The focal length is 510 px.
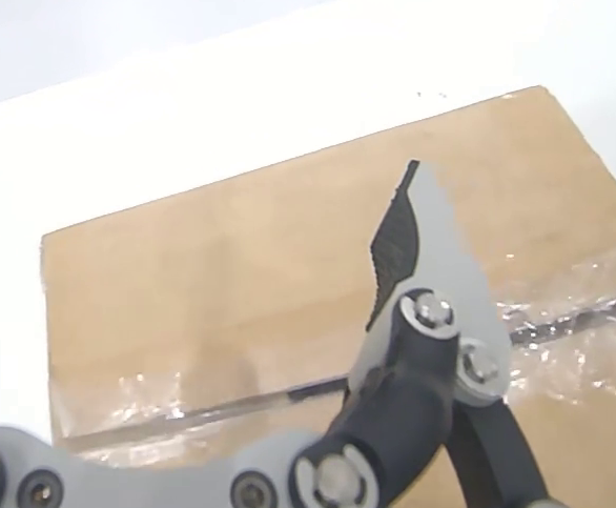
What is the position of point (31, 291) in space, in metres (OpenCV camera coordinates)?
(-0.256, 0.044, 0.447)

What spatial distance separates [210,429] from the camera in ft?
0.84

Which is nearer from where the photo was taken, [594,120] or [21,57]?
[594,120]

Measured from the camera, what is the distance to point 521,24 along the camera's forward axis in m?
0.54

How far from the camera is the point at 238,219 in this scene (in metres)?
0.29

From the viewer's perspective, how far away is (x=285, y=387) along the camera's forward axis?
264 mm

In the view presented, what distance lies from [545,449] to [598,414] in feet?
0.09

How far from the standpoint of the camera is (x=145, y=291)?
274mm

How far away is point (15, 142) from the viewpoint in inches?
19.70

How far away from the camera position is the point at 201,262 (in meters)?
0.28

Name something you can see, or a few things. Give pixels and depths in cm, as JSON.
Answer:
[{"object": "closed box", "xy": [233, 257], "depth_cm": 28.3}, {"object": "white table", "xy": [233, 67], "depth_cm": 52.6}]

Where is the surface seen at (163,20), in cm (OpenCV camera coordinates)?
(-39.5, -67.3, 134.7)

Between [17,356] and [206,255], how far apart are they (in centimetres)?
26.5

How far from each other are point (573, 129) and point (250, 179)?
0.17 metres

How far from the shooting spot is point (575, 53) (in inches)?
20.65

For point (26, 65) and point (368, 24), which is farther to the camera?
point (26, 65)

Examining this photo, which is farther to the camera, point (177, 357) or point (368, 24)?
point (368, 24)

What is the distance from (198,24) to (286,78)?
98.0 cm
